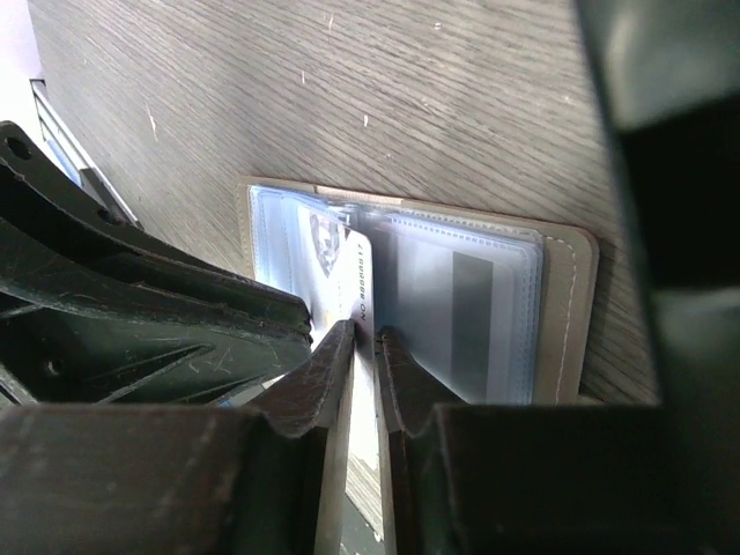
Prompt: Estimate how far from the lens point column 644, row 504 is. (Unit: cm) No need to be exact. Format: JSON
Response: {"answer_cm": 3}

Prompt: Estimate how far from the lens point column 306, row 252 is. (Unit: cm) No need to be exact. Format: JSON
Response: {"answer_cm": 17}

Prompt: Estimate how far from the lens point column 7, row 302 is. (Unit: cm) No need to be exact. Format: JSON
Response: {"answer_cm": 12}

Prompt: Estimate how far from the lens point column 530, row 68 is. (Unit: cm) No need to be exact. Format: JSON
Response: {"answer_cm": 10}

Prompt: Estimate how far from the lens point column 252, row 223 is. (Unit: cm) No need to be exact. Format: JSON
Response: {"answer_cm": 21}

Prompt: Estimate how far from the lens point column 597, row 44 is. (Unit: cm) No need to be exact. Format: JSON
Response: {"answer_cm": 9}

